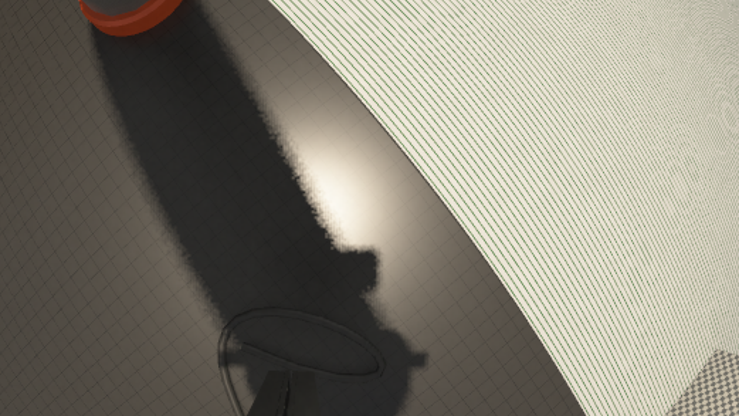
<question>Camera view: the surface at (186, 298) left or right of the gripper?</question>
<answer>left</answer>
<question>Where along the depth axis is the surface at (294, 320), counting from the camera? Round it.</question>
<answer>26 cm</answer>
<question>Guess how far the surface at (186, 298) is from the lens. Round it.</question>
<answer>26 cm</answer>
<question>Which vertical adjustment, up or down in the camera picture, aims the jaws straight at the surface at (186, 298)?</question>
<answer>up</answer>
